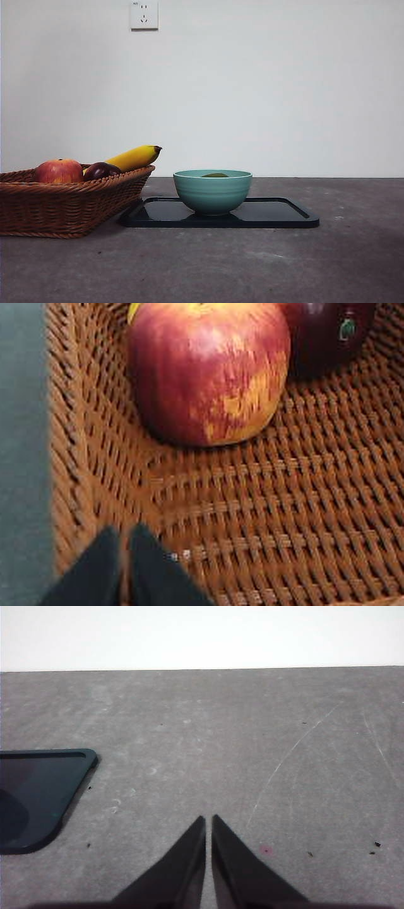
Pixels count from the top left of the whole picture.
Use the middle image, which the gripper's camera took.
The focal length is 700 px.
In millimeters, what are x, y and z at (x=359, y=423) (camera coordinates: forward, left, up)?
(329, -71, 15)

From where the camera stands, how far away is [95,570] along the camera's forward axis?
0.343ft

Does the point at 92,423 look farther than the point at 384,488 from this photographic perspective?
No

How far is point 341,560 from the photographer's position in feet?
0.881

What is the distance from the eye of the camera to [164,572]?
0.104 metres

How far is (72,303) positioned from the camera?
323 millimetres

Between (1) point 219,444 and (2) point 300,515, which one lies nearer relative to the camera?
(2) point 300,515

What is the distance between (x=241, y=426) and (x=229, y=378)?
0.027m

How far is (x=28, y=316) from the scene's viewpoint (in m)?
0.441

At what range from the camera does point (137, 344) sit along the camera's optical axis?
0.294m

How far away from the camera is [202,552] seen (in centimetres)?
27.3

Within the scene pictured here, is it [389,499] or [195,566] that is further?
[389,499]

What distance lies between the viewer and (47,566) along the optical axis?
0.916ft

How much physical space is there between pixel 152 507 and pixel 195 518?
0.057 ft

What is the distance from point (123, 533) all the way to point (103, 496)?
1.9cm

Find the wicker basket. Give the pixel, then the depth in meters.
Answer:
[349,516], 0.285 meters

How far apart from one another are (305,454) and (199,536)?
0.065 metres

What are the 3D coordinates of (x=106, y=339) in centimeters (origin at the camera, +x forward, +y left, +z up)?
(35.4, 4.8, 5.9)
